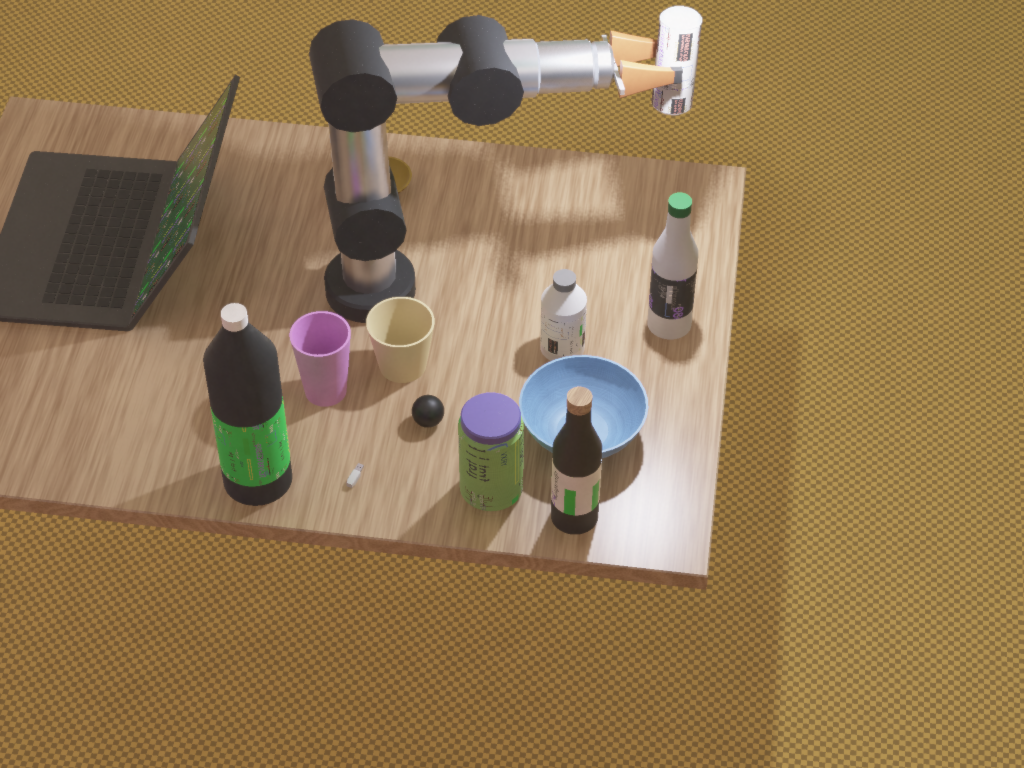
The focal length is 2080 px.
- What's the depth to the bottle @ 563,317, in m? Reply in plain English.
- The z-distance from the camera to the bottle @ 563,317 is 2.70 m.
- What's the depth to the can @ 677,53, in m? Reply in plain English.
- The z-distance from the camera to the can @ 677,53 is 2.61 m.
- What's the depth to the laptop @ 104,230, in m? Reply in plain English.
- The z-distance from the camera to the laptop @ 104,230 is 2.91 m.
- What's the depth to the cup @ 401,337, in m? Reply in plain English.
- The z-distance from the camera to the cup @ 401,337 is 2.77 m.
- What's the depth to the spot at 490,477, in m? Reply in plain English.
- The z-distance from the camera to the spot at 490,477 is 2.55 m.
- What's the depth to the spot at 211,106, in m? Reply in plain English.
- The z-distance from the camera to the spot at 211,106 is 4.18 m.
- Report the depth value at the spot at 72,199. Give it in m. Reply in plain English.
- The distance between the camera and the spot at 72,199 comes out to 2.96 m.
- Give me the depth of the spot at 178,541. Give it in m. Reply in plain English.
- In camera coordinates, the spot at 178,541 has a depth of 3.48 m.
